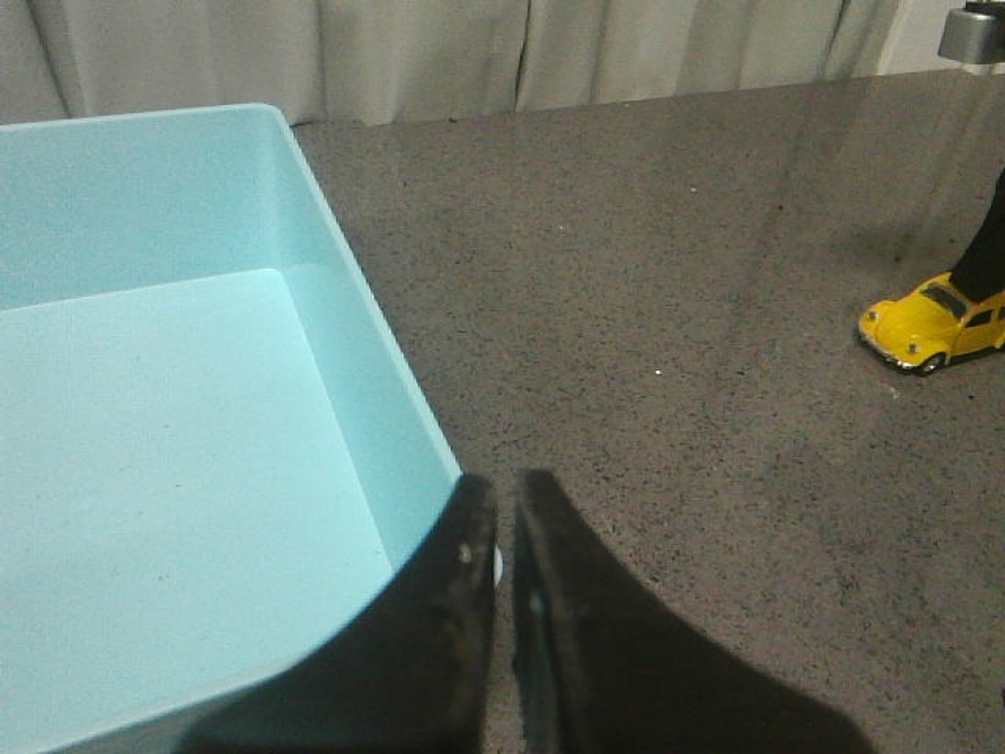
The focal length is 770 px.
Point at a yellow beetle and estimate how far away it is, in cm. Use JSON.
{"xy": [919, 330], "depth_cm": 44.2}
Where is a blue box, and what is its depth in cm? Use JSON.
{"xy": [228, 462], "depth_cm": 35.7}
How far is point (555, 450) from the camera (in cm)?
38.4
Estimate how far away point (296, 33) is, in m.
0.593
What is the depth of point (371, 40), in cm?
62.0
